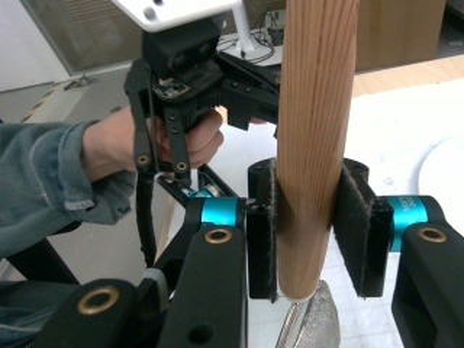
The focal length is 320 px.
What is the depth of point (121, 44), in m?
2.410
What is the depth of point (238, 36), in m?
2.260
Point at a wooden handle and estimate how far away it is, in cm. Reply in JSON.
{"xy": [321, 19], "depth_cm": 6.7}
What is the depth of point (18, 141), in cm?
30.5
